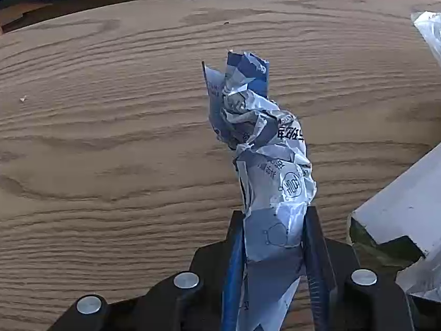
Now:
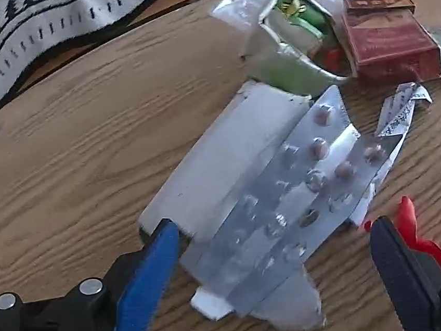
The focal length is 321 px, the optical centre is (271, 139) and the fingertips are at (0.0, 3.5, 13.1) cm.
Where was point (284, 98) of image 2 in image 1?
out of view
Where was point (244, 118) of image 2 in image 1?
out of view
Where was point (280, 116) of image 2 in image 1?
out of view
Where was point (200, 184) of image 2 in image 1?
[432, 205]
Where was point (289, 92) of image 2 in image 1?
out of view
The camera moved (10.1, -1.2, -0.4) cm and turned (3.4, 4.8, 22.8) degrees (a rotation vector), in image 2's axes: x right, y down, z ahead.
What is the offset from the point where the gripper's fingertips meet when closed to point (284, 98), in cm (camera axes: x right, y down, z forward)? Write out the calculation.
Match in image 1: out of view, so can't triangulate
Depth by eye: about 15.7 cm
Right of the camera = (x - centre x) * depth / focal length = (284 - 271) * 15.7 / 321 = 0.6 cm
Down from the camera = (y - centre y) * depth / focal length = (98 - 139) * 15.7 / 321 = -2.0 cm
From the fingertips = (right, down, depth) - fingertips = (0.6, -2.0, 15.7) - (0.0, 3.5, 13.1) = (0.6, -5.5, 2.6) cm
Is that point where the fingertips would close? no
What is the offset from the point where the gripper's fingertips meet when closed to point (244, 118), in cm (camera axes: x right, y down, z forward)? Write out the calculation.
Match in image 1: out of view, so can't triangulate
Depth by eye: about 15.5 cm
Right of the camera = (x - centre x) * depth / focal length = (244 - 271) * 15.5 / 321 = -1.3 cm
Down from the camera = (y - centre y) * depth / focal length = (118 - 139) * 15.5 / 321 = -1.0 cm
From the fingertips = (right, down, depth) - fingertips = (-1.3, -1.0, 15.5) - (0.0, 3.5, 13.1) = (-1.3, -4.5, 2.4) cm
Is that point where the fingertips would close? no
